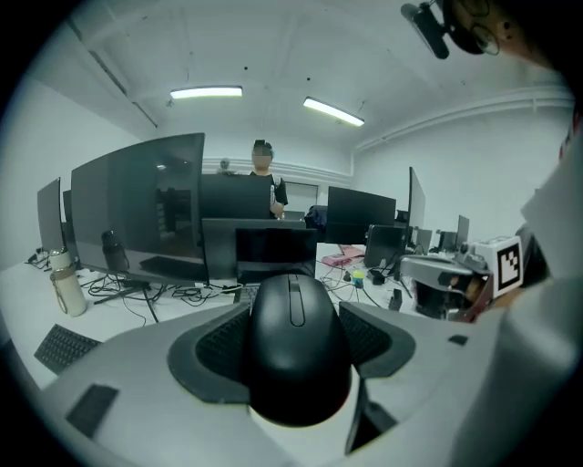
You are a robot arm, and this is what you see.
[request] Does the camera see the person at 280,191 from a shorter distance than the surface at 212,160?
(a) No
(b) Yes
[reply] (b) Yes
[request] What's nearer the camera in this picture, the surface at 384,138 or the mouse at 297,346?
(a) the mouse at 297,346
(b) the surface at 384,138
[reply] (a) the mouse at 297,346
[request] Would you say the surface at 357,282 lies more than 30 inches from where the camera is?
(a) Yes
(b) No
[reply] (b) No
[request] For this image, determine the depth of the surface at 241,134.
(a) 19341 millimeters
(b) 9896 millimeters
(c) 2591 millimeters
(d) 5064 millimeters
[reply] (c) 2591 millimeters
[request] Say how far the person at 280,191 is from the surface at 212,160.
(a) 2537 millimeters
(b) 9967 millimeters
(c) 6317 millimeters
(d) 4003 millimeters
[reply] (a) 2537 millimeters
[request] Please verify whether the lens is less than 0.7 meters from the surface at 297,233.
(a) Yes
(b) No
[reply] (a) Yes
